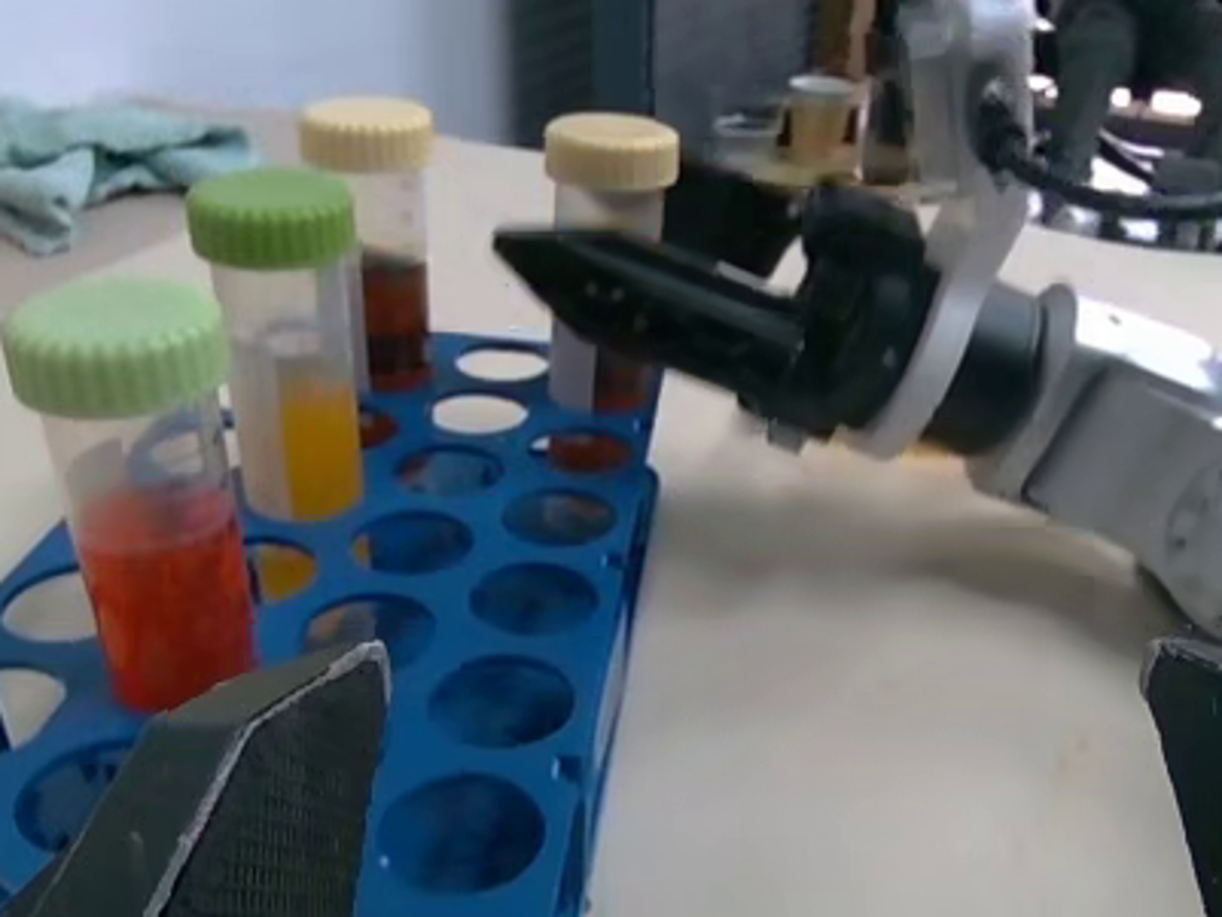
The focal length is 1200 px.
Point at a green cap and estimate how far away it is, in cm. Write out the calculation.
Pixel: (95, 348)
Edges: (5, 355), (224, 341)
Apparent span = √((224 − 5)² + (355 − 341)²) = 219 px
Actual span ≈ 3.3 cm
Distance = focal length × actual span ÷ apparent span = 1200 × 3.3 ÷ 219 = 18.1 cm
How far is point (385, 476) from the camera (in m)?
0.302
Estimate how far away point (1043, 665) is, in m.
0.321
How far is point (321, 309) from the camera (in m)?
0.259
